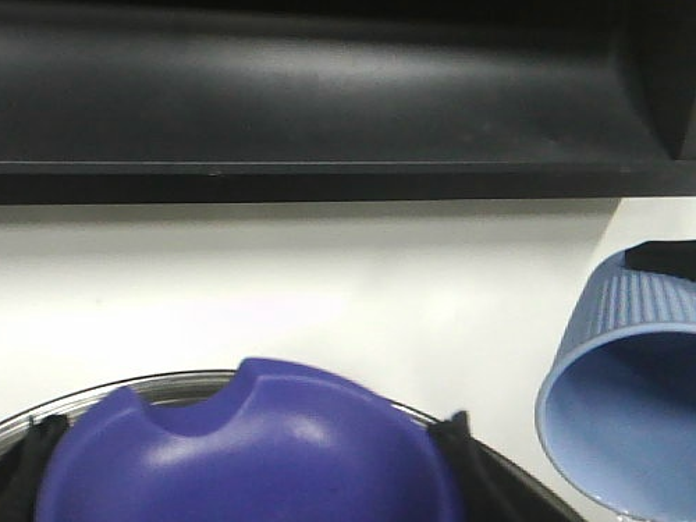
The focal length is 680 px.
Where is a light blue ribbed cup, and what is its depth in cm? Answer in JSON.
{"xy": [628, 383], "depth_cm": 28.6}
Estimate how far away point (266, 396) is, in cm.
9.5
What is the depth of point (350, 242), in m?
0.460
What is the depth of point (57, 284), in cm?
42.0
